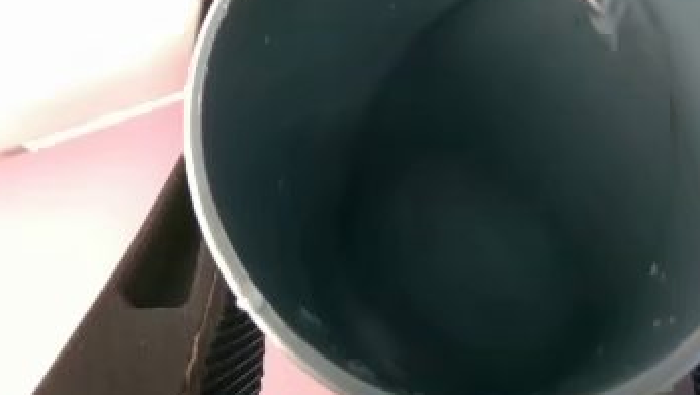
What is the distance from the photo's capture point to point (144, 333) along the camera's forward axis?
0.110 m

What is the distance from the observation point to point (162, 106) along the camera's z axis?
52.8 cm

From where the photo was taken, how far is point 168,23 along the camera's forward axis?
18.79 inches

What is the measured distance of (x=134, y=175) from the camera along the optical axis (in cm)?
49.5

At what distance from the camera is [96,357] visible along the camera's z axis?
110 mm
